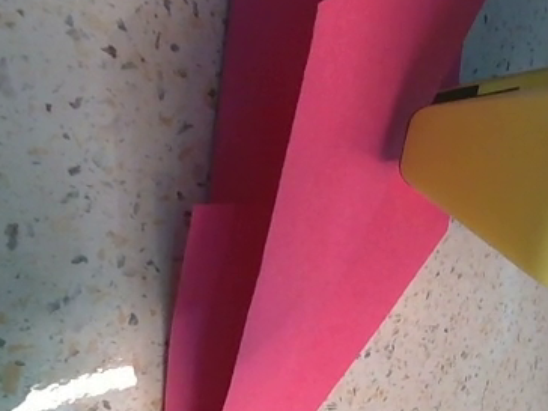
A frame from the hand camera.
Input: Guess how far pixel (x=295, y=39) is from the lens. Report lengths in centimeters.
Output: 10.3cm, roughly.
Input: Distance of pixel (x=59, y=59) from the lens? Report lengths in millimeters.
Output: Maybe 98mm.
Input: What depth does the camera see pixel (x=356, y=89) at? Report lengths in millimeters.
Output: Estimated at 110mm.
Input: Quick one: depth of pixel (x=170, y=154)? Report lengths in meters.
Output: About 0.116m from the camera.
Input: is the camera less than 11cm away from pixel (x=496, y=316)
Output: No
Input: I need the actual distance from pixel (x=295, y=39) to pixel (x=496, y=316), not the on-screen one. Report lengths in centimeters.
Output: The distance is about 17.5cm.
